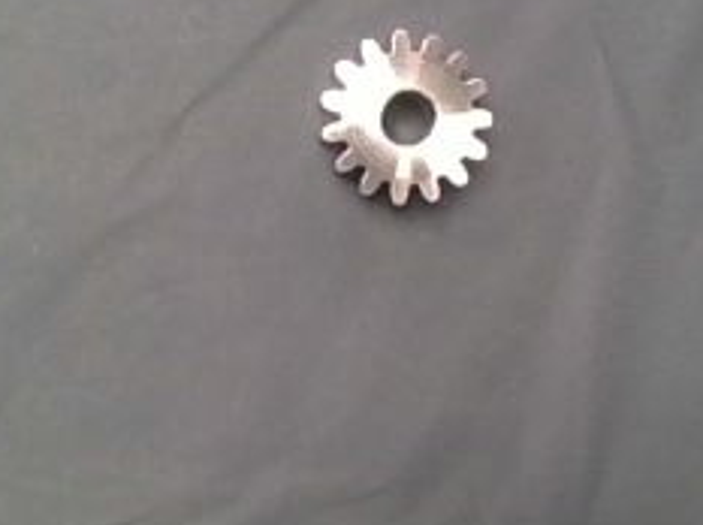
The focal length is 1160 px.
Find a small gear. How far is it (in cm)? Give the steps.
Location: (399, 76)
Opposite edges: (322, 127), (487, 109)
Size in pixels = sqrt((487 - 322)^2 + (127 - 109)^2) = 166 px
Physical size ≈ 4.9 cm
Distance from the camera = focal length * physical size / size in pixels = 1160 * 4.9 / 166 = 34.2 cm
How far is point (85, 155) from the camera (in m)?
0.35
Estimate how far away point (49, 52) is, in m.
0.35
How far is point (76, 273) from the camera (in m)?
0.36
